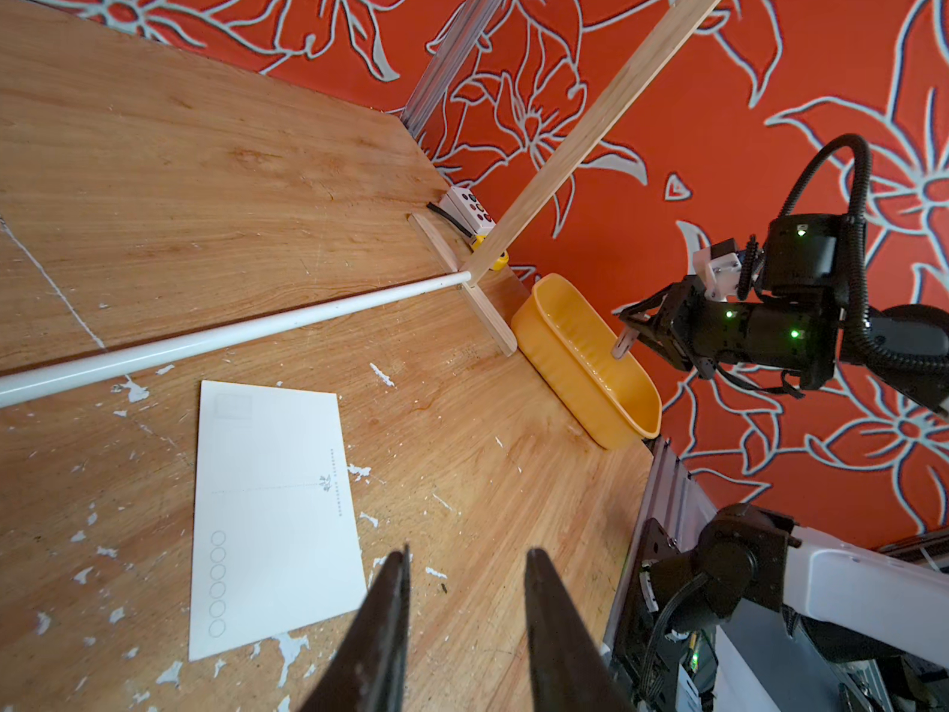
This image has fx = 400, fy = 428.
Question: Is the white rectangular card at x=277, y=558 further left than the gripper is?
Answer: Yes

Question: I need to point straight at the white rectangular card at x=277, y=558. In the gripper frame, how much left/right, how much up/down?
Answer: 4.4 inches left; 4.9 inches down

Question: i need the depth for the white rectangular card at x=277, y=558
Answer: Roughly 9.3 inches

